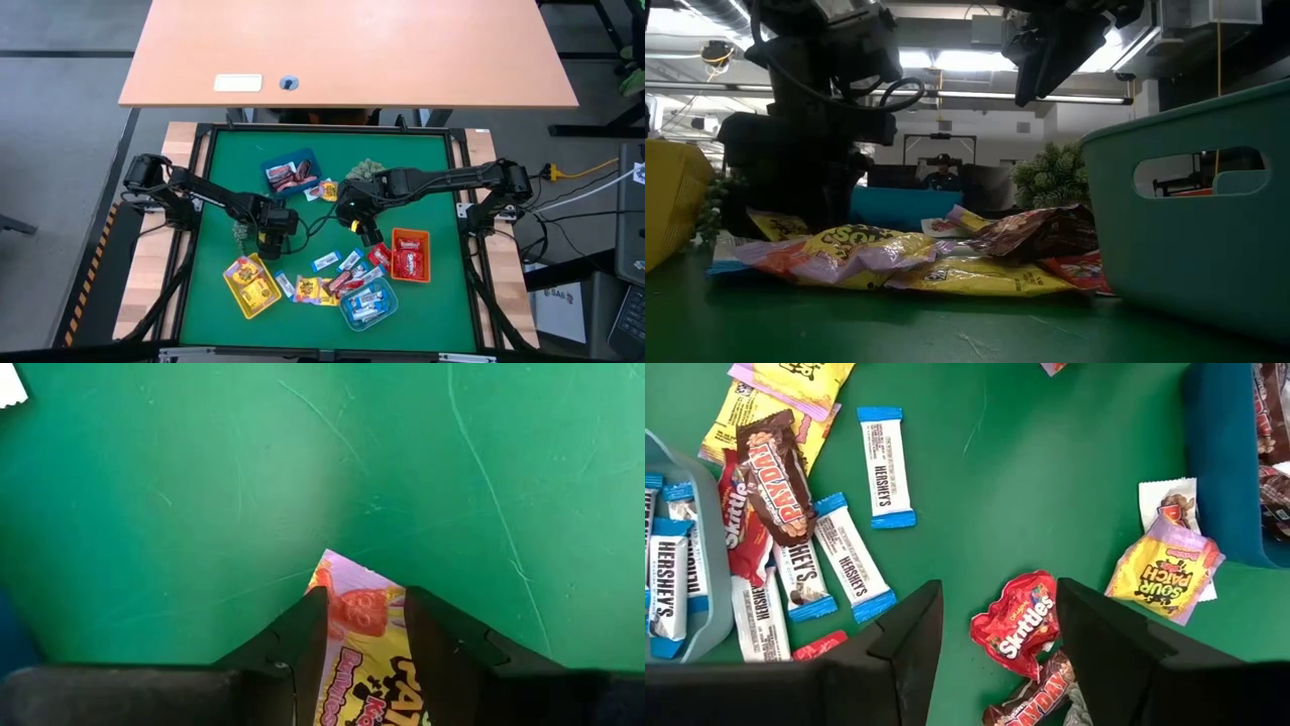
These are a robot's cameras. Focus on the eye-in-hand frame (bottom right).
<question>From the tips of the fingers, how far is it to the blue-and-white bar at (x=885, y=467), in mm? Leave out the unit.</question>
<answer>175</answer>
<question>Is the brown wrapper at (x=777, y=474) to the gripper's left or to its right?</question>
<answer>left</answer>
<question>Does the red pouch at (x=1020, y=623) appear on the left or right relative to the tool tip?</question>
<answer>right</answer>
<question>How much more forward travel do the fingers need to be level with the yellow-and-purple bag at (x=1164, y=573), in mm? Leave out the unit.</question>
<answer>123</answer>
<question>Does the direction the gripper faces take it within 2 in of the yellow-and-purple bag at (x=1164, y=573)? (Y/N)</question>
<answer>N</answer>
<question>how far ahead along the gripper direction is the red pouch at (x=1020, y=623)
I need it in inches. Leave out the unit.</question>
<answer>4.4</answer>
